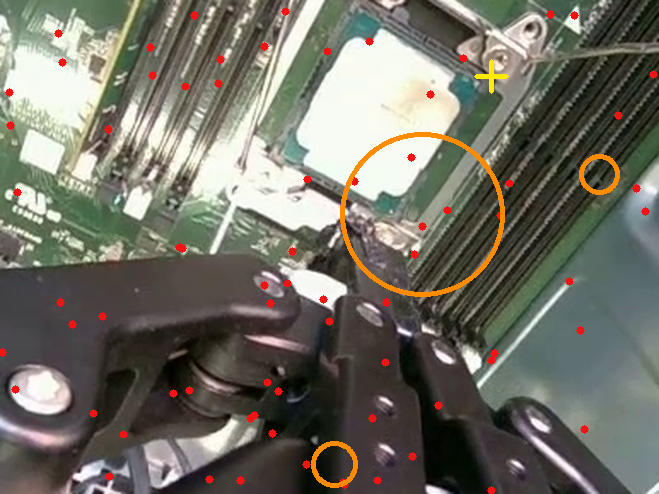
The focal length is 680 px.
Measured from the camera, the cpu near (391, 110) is 22 cm away.
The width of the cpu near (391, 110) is 4 cm.
